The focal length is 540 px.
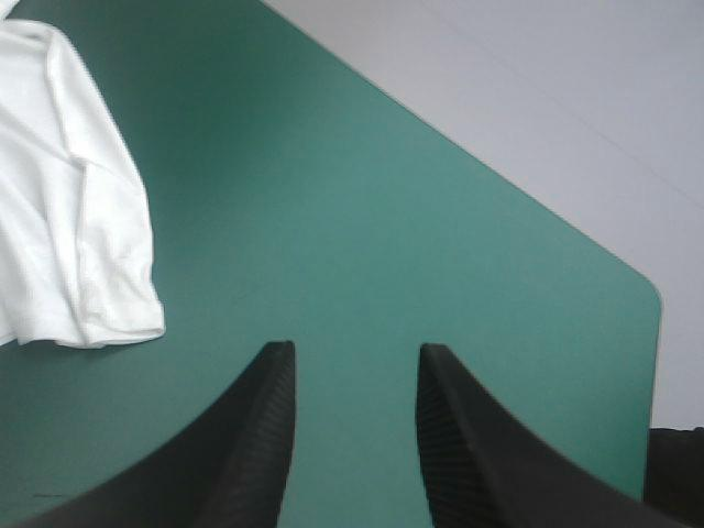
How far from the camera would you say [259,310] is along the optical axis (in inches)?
18.45

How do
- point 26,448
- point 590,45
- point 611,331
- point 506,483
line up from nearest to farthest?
point 506,483, point 26,448, point 611,331, point 590,45

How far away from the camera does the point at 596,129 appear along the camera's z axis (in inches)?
91.04

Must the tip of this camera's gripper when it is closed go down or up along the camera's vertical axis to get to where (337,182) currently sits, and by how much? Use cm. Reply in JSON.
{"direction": "up", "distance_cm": 9.2}

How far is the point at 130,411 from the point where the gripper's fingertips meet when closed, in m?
0.324

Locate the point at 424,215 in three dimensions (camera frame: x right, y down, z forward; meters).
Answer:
(0.081, -0.026, 0.603)

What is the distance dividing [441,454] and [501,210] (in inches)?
23.12

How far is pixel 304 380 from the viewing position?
17.88 inches

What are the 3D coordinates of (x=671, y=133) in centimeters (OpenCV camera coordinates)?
(148.0, -48.6, 253.4)

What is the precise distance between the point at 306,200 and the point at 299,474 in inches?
10.00

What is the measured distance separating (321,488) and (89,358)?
0.198m

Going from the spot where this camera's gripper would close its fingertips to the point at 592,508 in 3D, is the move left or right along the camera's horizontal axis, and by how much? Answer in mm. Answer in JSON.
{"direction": "right", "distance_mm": 27}

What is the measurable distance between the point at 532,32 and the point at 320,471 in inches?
98.83

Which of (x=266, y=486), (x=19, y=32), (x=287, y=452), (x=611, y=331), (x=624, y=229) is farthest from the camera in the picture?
(x=624, y=229)

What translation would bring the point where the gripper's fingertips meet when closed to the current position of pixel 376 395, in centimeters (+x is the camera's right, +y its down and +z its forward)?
(2.1, 10.4, 35.1)

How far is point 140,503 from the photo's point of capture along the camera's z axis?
6.3 cm

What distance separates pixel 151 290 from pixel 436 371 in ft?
1.232

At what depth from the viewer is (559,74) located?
2.414 m

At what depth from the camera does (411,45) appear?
2.094 meters

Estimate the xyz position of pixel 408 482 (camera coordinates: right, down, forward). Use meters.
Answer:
(0.047, 0.199, 0.447)

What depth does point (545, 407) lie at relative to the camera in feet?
1.770

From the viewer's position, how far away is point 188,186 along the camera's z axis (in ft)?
1.638

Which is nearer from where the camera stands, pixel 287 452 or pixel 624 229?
pixel 287 452

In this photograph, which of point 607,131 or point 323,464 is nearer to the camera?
point 323,464

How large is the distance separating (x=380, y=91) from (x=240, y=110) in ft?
0.631

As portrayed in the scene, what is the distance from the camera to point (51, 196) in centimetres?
43.1

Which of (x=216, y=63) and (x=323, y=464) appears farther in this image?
(x=216, y=63)
